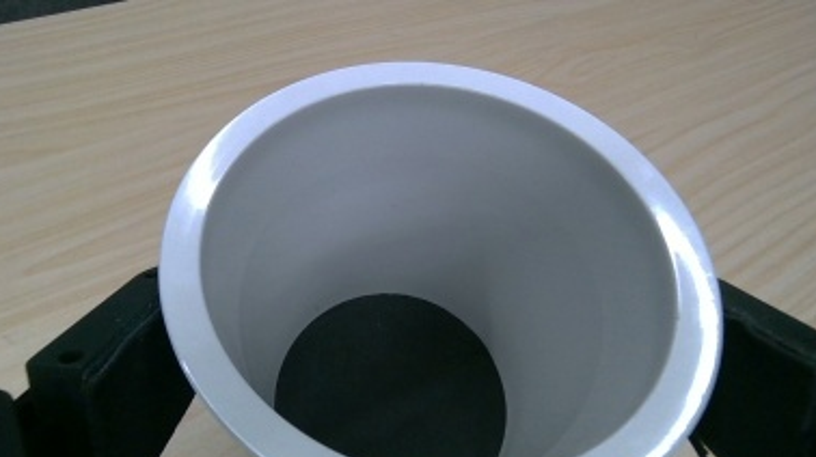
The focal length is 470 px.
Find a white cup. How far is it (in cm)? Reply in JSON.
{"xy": [411, 177], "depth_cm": 9.8}
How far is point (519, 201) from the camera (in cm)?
9.4
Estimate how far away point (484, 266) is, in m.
0.107
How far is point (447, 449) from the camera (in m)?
0.104
